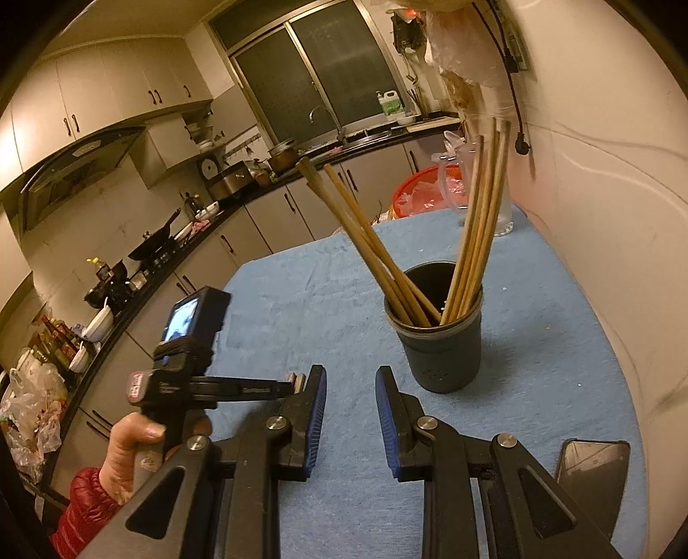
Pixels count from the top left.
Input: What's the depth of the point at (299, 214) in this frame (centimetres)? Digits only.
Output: 160.3
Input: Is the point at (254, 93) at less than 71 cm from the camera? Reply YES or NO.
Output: NO.
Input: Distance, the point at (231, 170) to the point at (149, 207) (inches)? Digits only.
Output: 26.3
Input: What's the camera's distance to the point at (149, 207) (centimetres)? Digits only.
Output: 138.6
